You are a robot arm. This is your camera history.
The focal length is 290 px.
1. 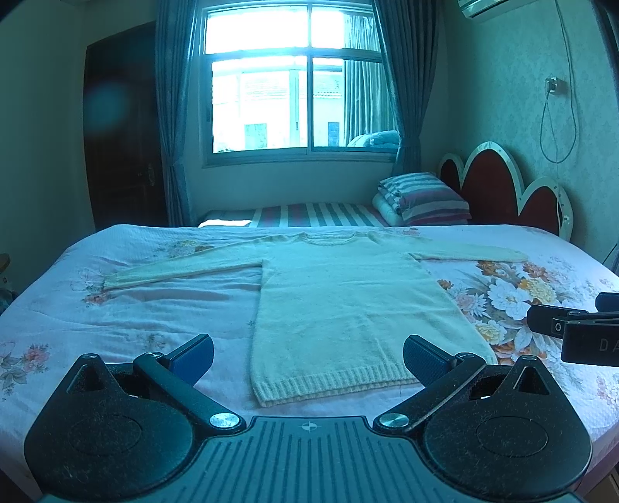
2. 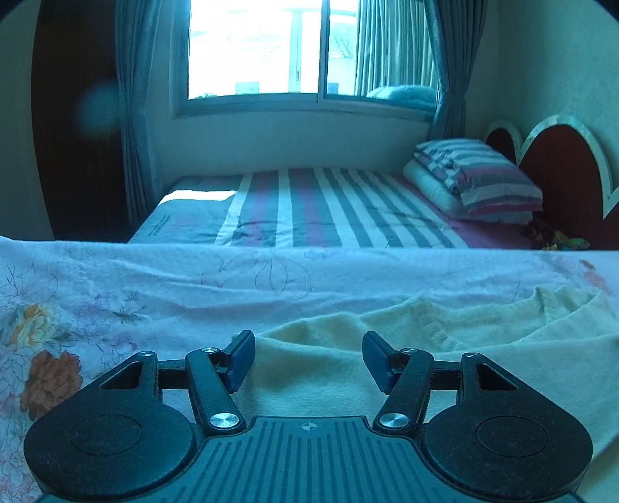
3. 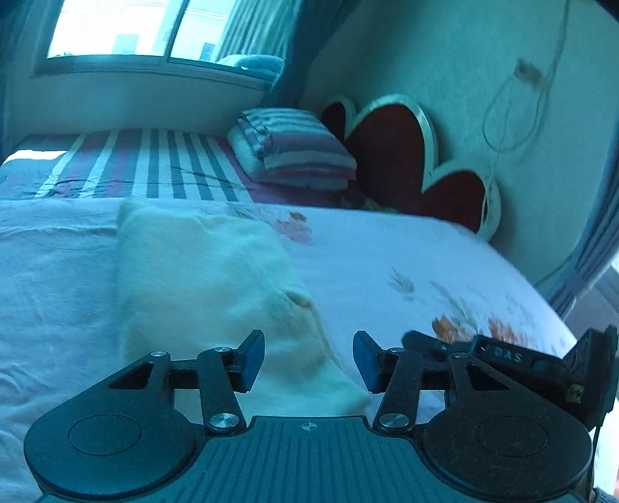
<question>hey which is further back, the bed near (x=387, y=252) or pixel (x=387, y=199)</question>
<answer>pixel (x=387, y=199)</answer>
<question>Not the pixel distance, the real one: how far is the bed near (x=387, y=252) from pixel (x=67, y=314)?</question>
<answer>0.49 m</answer>
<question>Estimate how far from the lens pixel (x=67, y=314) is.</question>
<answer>0.19 m</answer>
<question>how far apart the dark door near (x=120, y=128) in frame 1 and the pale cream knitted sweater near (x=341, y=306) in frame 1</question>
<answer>2.50 m</answer>
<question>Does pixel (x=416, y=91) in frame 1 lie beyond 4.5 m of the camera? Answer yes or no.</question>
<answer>no</answer>
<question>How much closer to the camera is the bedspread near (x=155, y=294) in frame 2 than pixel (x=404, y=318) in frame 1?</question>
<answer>0.26 m</answer>
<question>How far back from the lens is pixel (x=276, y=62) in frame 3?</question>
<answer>1.80 m</answer>
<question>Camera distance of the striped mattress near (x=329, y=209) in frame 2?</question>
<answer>1.16 m</answer>
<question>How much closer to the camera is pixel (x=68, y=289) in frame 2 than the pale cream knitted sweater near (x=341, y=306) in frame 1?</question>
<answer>0.31 m</answer>
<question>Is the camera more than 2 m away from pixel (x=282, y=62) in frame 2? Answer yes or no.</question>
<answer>no</answer>
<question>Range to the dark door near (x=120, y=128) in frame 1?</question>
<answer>1.88 m</answer>
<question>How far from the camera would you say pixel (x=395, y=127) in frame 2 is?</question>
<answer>1.58 m</answer>
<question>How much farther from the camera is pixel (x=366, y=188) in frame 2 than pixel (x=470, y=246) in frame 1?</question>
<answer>0.63 m</answer>
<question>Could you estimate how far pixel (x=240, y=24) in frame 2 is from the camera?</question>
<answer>1.22 m</answer>
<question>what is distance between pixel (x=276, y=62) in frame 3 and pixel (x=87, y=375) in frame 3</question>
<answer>2.33 m</answer>
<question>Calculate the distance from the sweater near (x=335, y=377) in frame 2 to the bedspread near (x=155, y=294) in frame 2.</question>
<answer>0.16 m</answer>
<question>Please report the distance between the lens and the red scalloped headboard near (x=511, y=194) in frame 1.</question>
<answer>1.42 m</answer>
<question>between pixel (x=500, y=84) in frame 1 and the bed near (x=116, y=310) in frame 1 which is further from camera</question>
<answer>pixel (x=500, y=84) in frame 1</answer>
